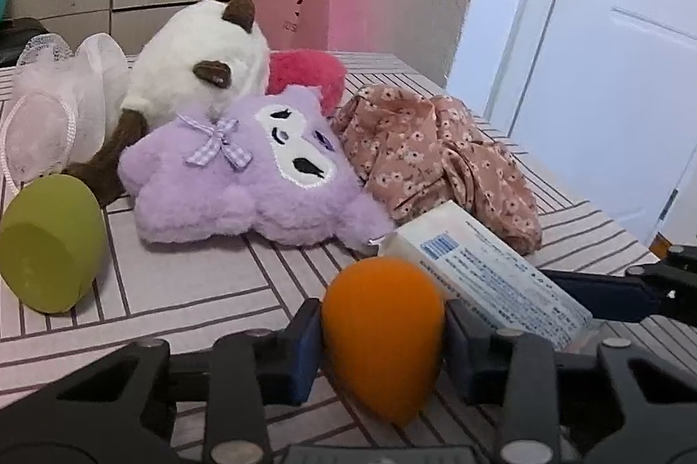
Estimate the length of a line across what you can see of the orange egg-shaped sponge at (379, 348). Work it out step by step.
Physical size: about 4.8 cm
Edges: (372, 414), (389, 257)
Apparent size = sqrt((389 - 372)^2 + (414 - 257)^2) = 158 px
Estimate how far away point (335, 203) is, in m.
0.198
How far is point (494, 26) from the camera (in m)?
0.617
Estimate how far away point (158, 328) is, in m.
0.153
